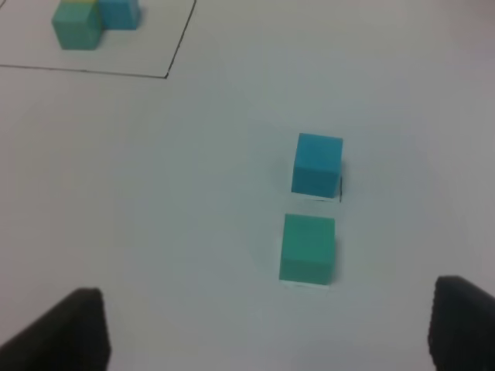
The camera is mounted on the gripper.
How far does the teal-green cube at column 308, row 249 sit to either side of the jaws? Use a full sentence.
In the left-right direction, the teal-green cube at column 308, row 249 is displaced from the claw by 5.0 centimeters right.

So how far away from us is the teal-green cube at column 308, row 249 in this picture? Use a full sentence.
Seen from the camera, the teal-green cube at column 308, row 249 lies at a depth of 36.1 centimeters.

